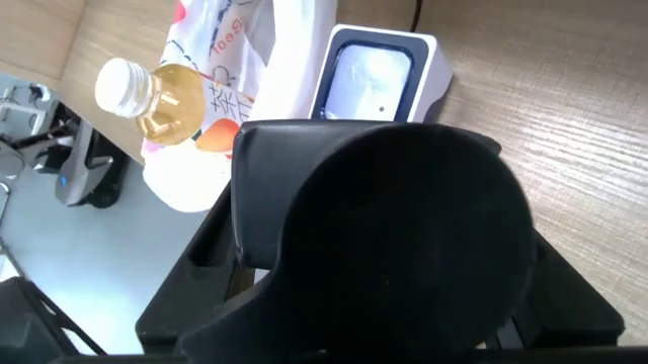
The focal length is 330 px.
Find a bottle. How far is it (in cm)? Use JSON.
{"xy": [183, 107], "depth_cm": 25.4}
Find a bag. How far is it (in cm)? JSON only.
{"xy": [250, 41], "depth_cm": 40.7}
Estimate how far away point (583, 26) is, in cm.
27.3
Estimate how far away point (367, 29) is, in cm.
28.1
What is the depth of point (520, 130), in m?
0.284
